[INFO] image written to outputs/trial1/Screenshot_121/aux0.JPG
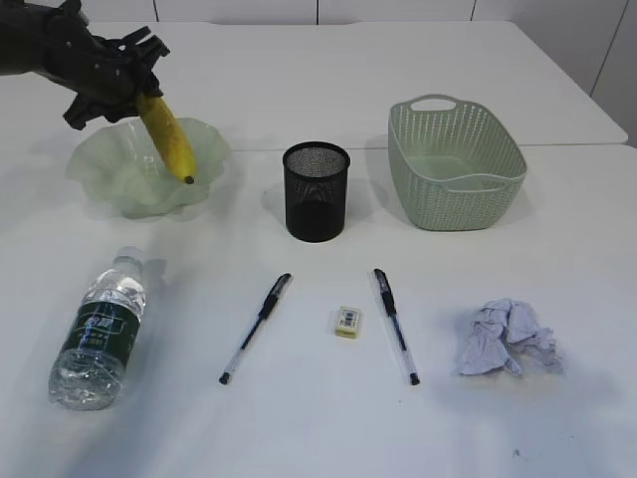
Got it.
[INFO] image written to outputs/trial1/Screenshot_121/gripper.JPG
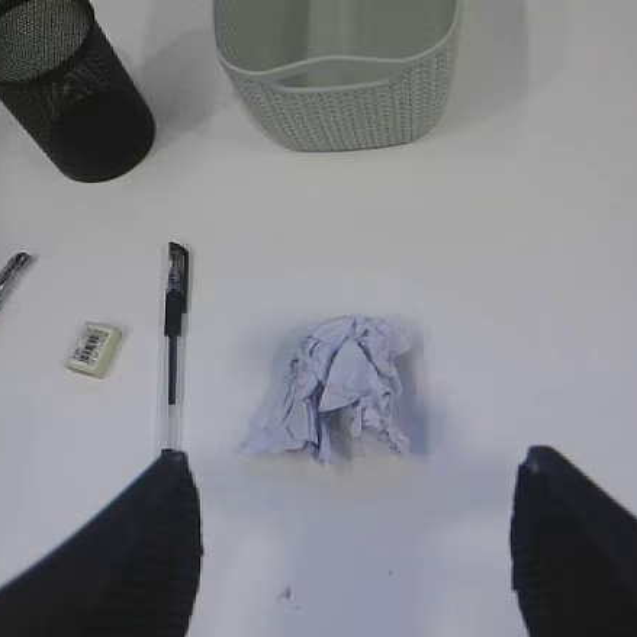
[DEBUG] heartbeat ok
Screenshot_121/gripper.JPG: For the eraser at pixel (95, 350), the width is 0.027 metres.
